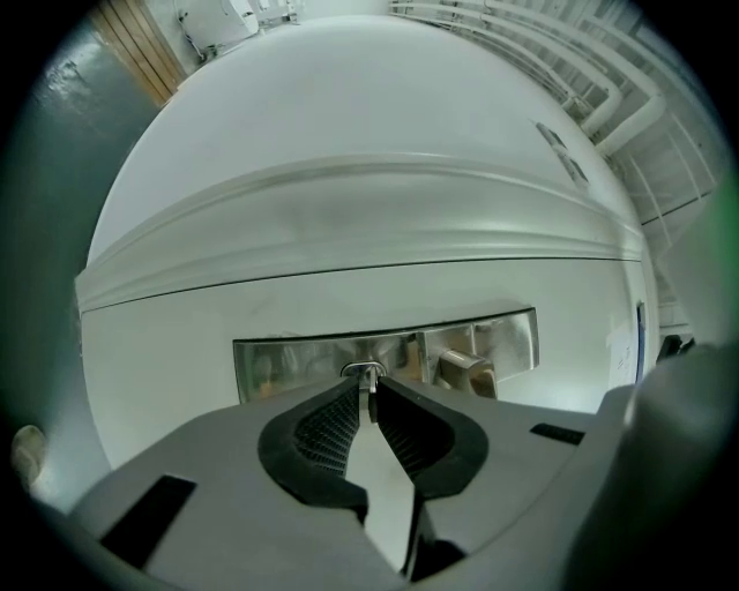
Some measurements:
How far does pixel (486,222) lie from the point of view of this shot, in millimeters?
159 mm or so.

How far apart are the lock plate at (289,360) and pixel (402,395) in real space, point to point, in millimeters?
It comes to 111 mm.

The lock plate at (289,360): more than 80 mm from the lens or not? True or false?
True

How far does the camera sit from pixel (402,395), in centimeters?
7.4 cm, roughly.

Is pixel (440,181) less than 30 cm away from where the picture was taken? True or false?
True

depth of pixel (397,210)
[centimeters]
Approximately 15.3 cm.

